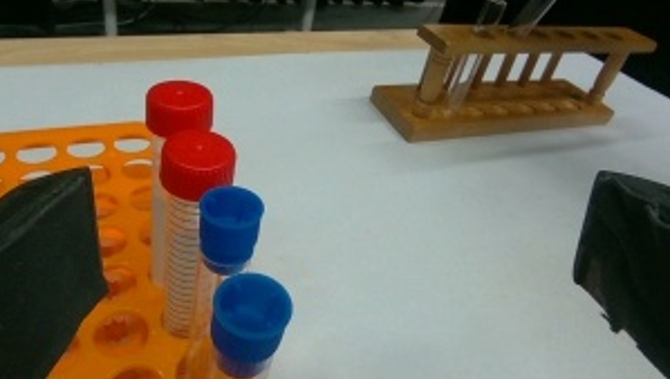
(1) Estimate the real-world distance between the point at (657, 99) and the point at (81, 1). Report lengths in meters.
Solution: around 2.100 meters
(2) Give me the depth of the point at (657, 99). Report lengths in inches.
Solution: around 23.1 inches
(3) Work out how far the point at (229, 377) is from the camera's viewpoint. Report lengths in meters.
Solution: around 0.106 meters
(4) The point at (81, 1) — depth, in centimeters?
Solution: around 194.2 centimeters
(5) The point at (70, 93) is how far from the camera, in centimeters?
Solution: around 34.9 centimeters
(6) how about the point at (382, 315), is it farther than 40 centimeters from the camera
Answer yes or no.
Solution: no
